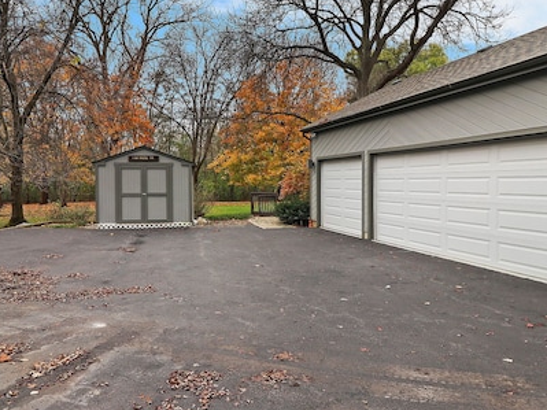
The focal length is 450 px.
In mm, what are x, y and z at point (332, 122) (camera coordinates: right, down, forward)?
(1666, -2332, 12620)

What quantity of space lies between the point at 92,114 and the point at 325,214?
9.02 meters

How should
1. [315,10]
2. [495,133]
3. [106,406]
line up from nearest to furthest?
[106,406]
[495,133]
[315,10]

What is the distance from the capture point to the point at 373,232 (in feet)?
35.4

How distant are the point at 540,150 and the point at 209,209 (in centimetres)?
1420

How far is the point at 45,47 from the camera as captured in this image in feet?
48.6

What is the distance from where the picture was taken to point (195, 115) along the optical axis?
80.1ft

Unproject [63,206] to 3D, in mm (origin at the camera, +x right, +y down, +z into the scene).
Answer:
(-8858, 24, 19399)

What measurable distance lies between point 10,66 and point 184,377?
14.3m

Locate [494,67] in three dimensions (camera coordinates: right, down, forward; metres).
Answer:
(3.50, -2.18, 6.99)

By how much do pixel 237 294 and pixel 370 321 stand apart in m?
1.90

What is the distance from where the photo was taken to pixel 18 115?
49.2ft

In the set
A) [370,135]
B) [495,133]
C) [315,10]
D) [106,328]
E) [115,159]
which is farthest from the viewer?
[315,10]

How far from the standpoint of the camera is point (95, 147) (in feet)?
60.1

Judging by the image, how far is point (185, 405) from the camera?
2.96 meters

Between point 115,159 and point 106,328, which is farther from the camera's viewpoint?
point 115,159

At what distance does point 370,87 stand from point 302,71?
329cm

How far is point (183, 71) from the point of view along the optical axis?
23.8m

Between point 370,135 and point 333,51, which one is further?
point 333,51

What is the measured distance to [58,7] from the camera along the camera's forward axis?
1676 cm

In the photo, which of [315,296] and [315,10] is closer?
[315,296]

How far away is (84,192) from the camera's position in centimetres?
2885

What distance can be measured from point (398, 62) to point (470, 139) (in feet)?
52.9
